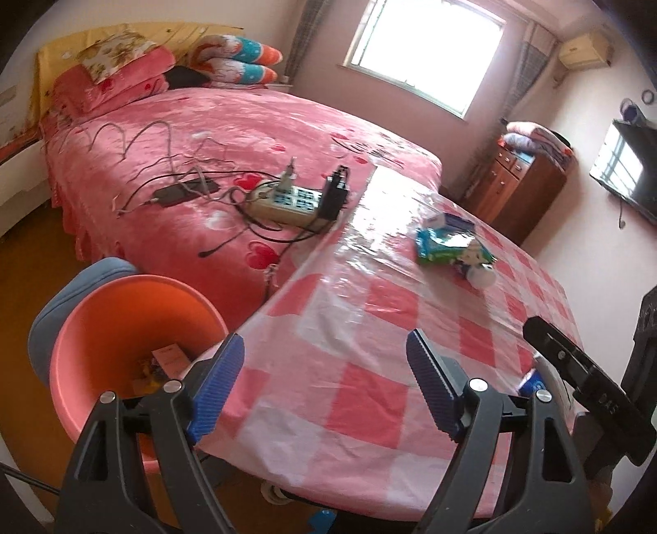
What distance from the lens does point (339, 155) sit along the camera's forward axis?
77.4cm

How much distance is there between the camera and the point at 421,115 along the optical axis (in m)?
2.13

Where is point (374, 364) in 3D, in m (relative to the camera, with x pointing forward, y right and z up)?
(0.186, 0.039, -0.076)

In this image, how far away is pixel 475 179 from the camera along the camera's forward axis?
216.6cm

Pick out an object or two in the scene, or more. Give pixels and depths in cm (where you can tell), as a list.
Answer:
- phone [181, 193]: 41.5 cm
- pink checked table [361, 394]: 16.5 cm
- power strip [288, 203]: 44.2 cm
- blue stool [70, 296]
- pink bed [230, 136]: 69.4 cm
- orange bin [123, 329]: 24.3 cm

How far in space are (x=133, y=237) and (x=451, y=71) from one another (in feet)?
9.63

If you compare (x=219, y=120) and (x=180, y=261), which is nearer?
(x=180, y=261)

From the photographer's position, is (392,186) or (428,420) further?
(392,186)

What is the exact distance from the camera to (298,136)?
0.82m

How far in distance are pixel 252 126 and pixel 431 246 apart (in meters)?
0.82

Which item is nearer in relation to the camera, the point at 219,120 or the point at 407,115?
the point at 219,120

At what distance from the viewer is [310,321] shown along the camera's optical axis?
19.5cm

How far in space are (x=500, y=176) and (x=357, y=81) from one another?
1758 mm

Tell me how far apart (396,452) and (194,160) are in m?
0.67

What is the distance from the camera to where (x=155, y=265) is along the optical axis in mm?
333

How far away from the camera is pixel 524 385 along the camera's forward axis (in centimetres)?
19.8

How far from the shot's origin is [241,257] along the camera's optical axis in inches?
13.27

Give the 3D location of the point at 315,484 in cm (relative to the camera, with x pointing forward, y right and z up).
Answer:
(11.0, -0.6, -13.0)
